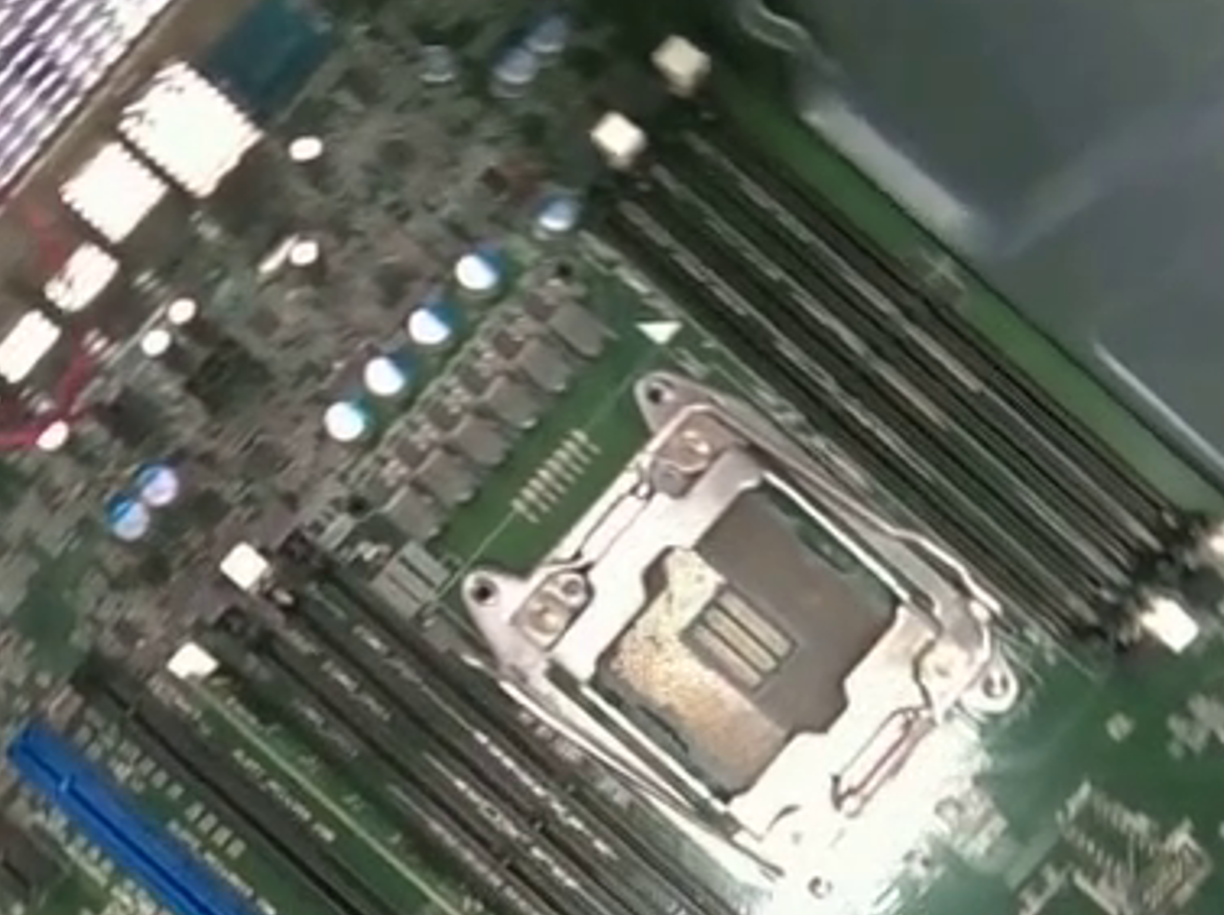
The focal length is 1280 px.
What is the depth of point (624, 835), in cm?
26.7
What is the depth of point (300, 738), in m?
0.272
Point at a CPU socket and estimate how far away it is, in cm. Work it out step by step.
Position in the image: (754, 640)
Edge pixels: (598, 504), (897, 768)
Apparent size = sqrt((897 - 598)^2 + (768 - 504)^2) = 399 px
True size ≈ 8.3 cm
Depth = focal length * true size / apparent size = 1280 * 8.3 / 399 = 26.6 cm
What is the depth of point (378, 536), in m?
0.273
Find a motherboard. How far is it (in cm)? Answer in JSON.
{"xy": [560, 575], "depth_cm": 26.9}
